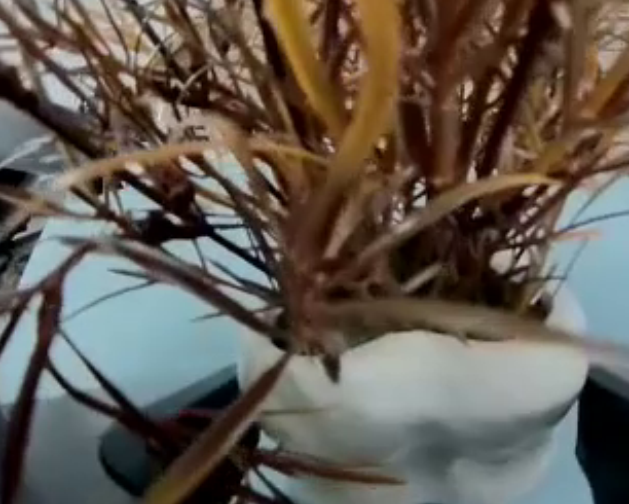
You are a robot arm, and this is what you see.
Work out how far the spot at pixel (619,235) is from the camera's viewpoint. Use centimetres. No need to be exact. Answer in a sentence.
From the lens, the spot at pixel (619,235) is about 21 cm away.

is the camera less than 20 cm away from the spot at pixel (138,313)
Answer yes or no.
no

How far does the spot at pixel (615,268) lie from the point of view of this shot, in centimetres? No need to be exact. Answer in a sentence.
Relative to the camera, the spot at pixel (615,268) sits at a depth of 17 cm.

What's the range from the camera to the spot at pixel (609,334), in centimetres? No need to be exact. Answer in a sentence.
The range from the camera to the spot at pixel (609,334) is 12 cm.

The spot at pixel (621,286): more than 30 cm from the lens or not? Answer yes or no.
no

